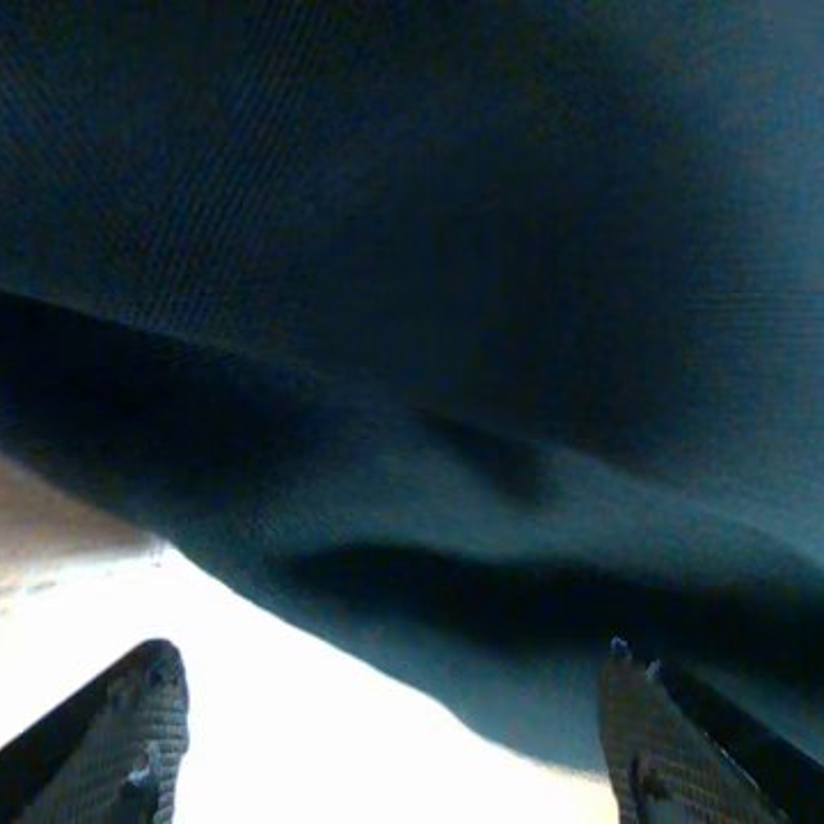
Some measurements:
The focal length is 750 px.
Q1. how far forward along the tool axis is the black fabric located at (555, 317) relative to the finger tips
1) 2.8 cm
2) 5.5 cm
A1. 1)

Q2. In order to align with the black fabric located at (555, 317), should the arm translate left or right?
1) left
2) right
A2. 2)

